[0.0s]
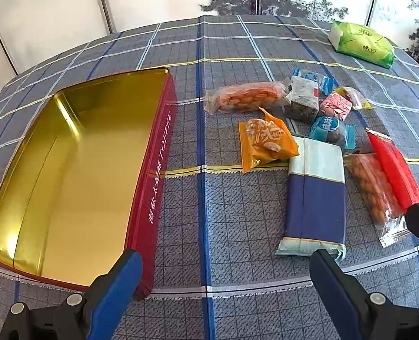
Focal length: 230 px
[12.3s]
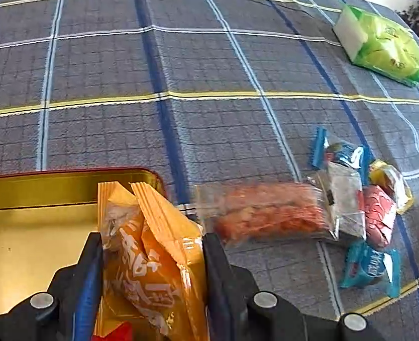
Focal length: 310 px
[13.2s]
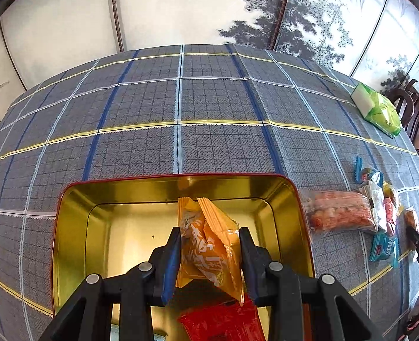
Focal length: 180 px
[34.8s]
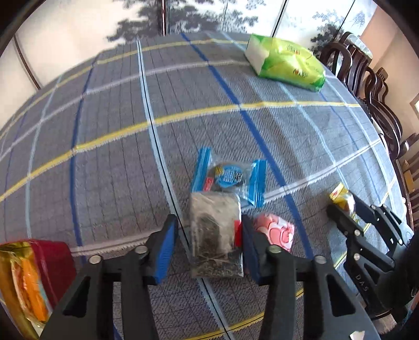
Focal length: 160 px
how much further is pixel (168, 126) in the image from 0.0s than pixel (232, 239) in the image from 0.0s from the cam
2.4 inches
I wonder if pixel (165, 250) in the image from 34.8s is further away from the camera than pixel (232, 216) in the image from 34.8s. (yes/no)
no
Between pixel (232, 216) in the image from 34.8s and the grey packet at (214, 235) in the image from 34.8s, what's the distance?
0.7 inches
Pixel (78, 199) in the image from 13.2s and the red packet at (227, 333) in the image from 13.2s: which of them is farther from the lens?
pixel (78, 199) in the image from 13.2s
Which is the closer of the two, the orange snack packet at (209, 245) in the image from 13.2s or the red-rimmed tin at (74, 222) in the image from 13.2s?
the orange snack packet
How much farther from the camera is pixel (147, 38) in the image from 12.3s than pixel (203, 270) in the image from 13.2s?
8.8 inches
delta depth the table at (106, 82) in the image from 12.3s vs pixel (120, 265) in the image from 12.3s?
6.8 inches
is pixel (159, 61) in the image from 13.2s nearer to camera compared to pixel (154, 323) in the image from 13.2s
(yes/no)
no
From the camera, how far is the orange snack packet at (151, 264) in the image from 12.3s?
3.6 inches
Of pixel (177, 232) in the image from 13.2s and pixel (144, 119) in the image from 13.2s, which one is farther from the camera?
pixel (144, 119) in the image from 13.2s
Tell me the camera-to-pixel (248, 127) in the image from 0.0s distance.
8.5 inches
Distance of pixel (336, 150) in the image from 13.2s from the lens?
8.3 inches
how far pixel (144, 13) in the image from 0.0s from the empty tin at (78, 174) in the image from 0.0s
26.0 inches
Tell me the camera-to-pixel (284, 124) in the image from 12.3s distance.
11.4 inches
